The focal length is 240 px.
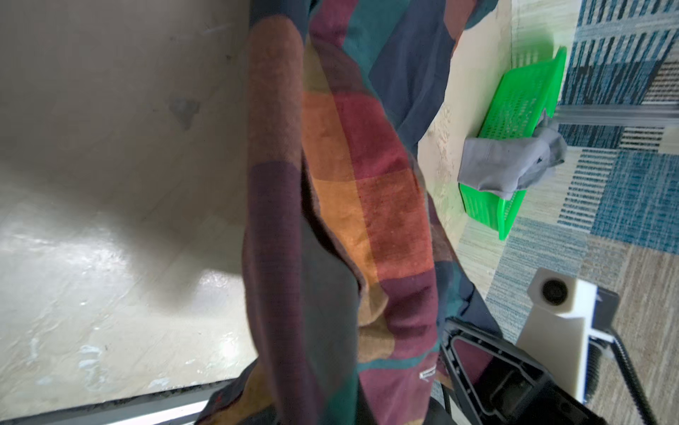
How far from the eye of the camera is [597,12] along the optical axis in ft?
1.525

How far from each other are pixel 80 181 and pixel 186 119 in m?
0.059

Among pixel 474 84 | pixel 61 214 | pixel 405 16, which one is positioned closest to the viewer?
pixel 61 214

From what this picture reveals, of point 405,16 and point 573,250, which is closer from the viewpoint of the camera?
point 405,16

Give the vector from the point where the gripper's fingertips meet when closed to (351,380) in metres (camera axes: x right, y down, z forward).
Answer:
(0.008, -0.004, -0.027)

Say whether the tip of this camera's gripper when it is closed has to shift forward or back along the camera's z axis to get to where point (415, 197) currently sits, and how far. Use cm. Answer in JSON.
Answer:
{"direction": "forward", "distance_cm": 3.7}

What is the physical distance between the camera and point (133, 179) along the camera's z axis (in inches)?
5.21

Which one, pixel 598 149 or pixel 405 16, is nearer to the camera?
pixel 405 16

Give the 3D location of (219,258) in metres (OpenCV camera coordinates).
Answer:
(-0.081, 0.037, 0.181)

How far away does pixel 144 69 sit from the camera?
0.406 ft

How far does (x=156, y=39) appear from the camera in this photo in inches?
4.87

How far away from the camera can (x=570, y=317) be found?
0.185m

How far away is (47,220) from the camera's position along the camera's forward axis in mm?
113

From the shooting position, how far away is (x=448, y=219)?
55.6 cm

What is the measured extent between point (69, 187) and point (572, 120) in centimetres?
100.1

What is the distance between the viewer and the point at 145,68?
0.124 m

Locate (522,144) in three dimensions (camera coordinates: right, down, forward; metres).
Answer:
(0.358, -0.103, 0.429)

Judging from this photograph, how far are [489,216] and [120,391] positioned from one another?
2.149 feet

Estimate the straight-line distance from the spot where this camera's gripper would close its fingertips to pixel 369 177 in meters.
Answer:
0.079

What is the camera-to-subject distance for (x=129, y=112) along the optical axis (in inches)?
4.86

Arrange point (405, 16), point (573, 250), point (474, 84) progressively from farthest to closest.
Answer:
point (573, 250)
point (474, 84)
point (405, 16)

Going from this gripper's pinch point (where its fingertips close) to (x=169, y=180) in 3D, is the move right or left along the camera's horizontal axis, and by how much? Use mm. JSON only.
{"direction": "left", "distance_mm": 94}

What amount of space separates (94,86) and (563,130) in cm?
97.4

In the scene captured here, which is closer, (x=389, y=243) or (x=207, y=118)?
(x=389, y=243)

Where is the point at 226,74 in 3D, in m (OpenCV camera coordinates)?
(-0.063, -0.077, 0.150)

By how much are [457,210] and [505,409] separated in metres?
0.479

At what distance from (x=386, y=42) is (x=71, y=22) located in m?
0.205
